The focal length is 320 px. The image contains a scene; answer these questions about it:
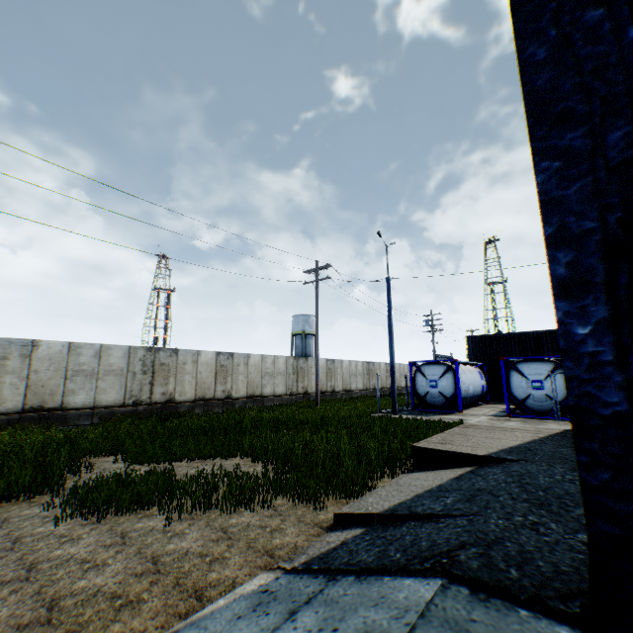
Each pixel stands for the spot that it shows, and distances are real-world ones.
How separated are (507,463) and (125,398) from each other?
630 inches

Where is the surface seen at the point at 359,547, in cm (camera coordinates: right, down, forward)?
(50, 266, 364)

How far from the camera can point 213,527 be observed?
4777 mm

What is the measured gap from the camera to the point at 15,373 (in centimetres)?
1250

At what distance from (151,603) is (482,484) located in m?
4.54

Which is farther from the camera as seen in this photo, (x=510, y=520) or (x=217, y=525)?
(x=217, y=525)

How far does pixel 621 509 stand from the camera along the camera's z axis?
0.62 meters

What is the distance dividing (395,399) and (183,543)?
14.3 metres

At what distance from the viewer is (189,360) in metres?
18.1

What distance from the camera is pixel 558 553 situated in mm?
2807

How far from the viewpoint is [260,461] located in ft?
27.9

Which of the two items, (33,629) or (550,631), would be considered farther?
(33,629)

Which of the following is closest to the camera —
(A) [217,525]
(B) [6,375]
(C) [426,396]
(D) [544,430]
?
(A) [217,525]

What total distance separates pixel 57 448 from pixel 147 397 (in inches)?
317

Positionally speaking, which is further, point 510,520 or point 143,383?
point 143,383

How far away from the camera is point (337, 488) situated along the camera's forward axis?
611 cm

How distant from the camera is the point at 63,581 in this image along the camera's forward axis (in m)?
3.54

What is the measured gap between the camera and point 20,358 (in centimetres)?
1266

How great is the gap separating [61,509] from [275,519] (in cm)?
375

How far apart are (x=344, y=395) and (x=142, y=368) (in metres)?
18.0

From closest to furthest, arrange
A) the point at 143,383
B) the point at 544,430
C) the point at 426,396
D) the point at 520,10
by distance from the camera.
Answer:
the point at 520,10
the point at 544,430
the point at 143,383
the point at 426,396

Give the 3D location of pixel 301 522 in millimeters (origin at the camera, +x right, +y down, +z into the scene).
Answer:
(-239, 3209, 4926)

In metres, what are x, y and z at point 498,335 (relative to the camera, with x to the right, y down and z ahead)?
(17.24, 1.82, 29.91)
